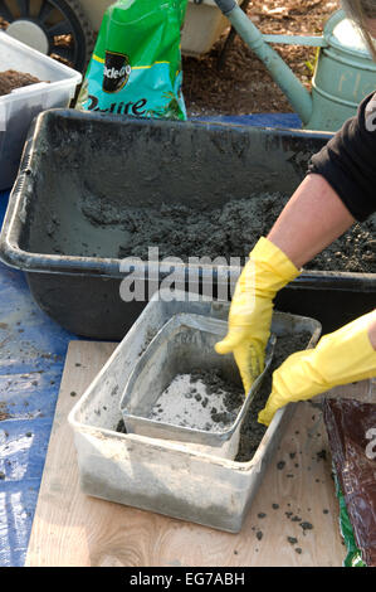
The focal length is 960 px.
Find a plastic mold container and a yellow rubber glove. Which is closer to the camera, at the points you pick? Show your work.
Plastic mold container: at (164, 459), depth ≈ 139.8 cm
Yellow rubber glove: at (255, 309), depth ≈ 157.0 cm
Comparison: 139.8 < 157.0
Closer to the camera: plastic mold container
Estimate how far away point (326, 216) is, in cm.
154.9
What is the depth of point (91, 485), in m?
1.49
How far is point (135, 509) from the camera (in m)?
1.50
